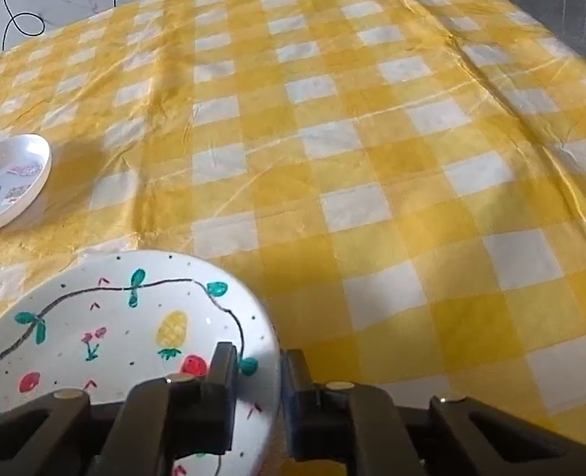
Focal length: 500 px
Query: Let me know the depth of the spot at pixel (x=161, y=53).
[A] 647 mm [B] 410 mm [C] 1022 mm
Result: [B] 410 mm
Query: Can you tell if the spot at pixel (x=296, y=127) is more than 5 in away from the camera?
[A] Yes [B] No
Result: [A] Yes
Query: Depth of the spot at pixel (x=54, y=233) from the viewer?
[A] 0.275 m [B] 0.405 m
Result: [A] 0.275 m
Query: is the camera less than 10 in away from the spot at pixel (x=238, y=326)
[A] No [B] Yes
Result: [B] Yes
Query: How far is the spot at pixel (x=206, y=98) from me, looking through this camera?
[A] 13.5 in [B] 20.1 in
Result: [A] 13.5 in
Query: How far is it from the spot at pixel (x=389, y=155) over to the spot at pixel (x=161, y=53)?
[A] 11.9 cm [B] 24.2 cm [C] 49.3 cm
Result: [B] 24.2 cm
